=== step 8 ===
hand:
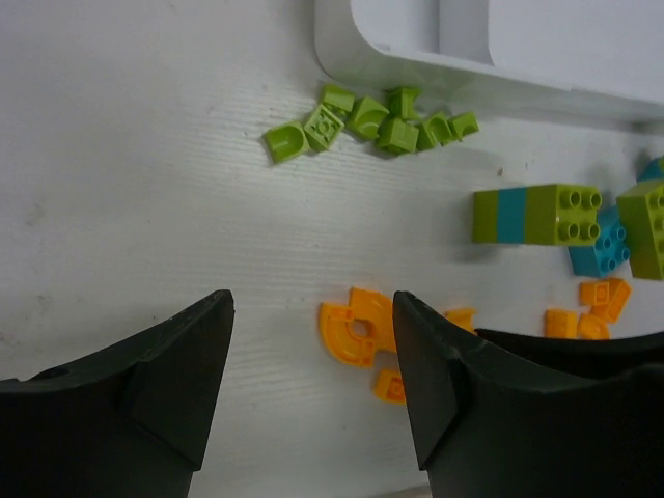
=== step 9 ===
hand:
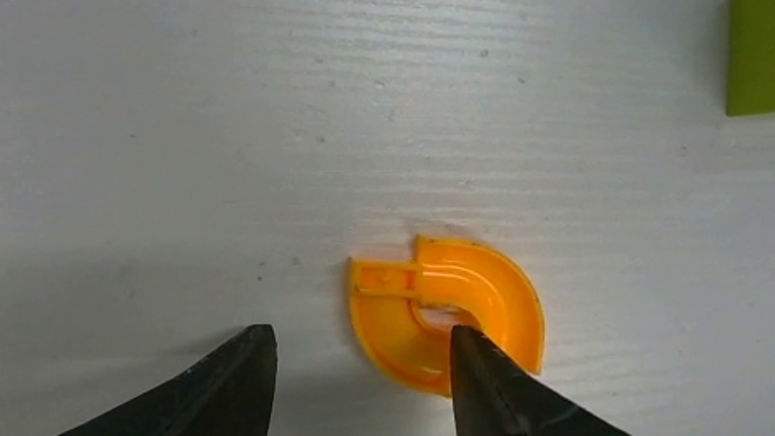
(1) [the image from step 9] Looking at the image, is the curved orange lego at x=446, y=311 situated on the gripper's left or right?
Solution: Right.
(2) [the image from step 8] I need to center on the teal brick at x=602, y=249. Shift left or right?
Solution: Right.
